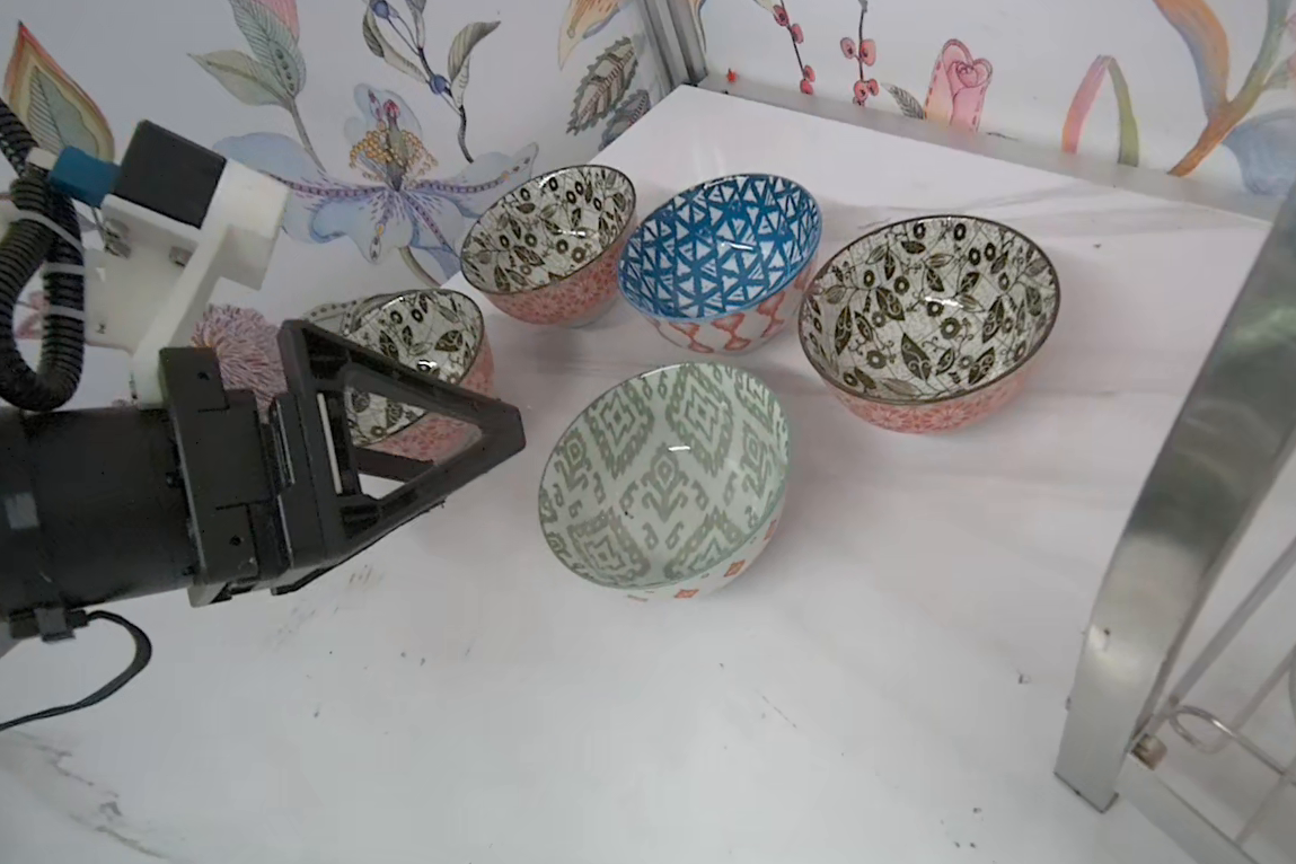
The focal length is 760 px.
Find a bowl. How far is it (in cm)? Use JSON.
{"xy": [662, 482], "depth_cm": 38.6}
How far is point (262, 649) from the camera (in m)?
0.41
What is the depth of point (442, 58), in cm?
56.4
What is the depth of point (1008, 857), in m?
0.27
